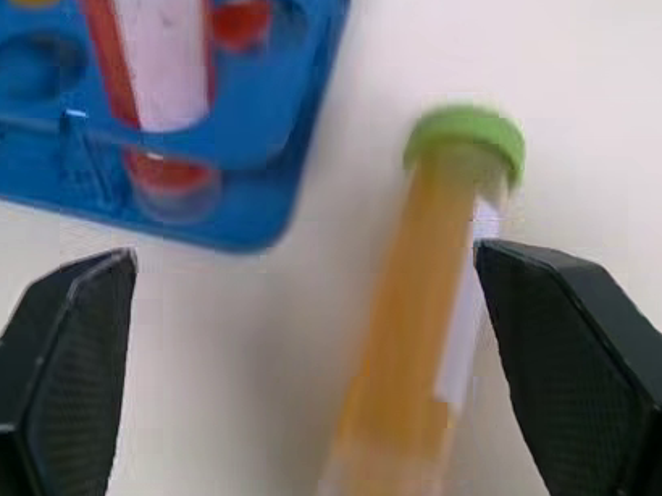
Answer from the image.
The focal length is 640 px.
Which one is less deep in the scene, pixel x=197, y=94 or pixel x=160, y=31?
Pixel x=160, y=31.
Checking: how far is pixel x=546, y=448 from my camera right now? (in metres) A rough figure will do.
0.09 metres.
How long would a straight line from pixel x=351, y=425 to pixel x=619, y=336 be? (in metres) A rough figure will do.
0.09 metres.
How far back from the lens is pixel x=108, y=89? (in metres) A rough figure will do.
0.15 metres.
Compare the depth of pixel x=435, y=181 and pixel x=351, y=425. Which is farther?
Pixel x=435, y=181.
